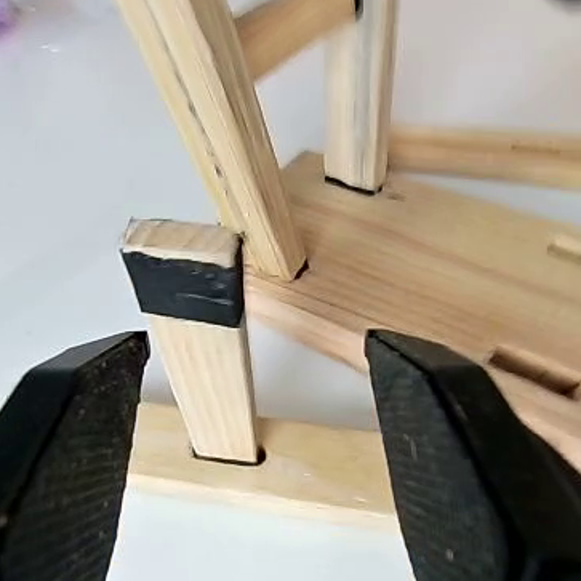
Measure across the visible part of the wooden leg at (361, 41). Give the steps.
Actual size ≈ 3.5 cm
Edges: (329, 40), (394, 44)
Apparent size = √((394 - 329)² + (44 - 40)²) = 65 px
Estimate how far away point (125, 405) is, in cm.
9.0
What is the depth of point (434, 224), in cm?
27.7
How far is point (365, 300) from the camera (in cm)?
24.1
